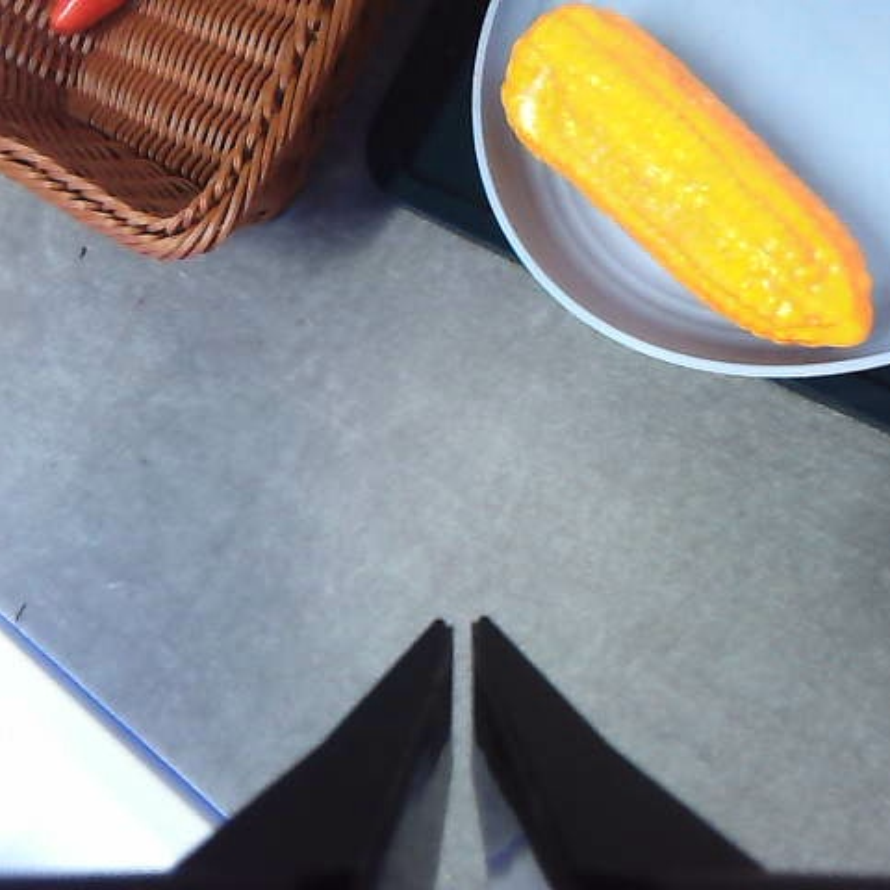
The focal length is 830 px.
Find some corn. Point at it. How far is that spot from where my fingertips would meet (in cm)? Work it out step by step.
Where the fingertips would meet: at (464, 643), depth ≈ 12.3 cm
Corn: at (685, 171), depth ≈ 23.0 cm
Forward = object depth − fingertip depth = 23.0 − 12.3 = 10.7 cm
Right of the fingertips ≈ 6.1 cm
Down from the fingertips ≈ -10.4 cm
Distance = √(forward² + right² + down²) = √(10.7² + 6.1² + (-10.4)²) = 16.1 cm
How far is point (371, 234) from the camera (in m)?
0.321
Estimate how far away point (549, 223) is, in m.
0.273
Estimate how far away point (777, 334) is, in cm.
23.1
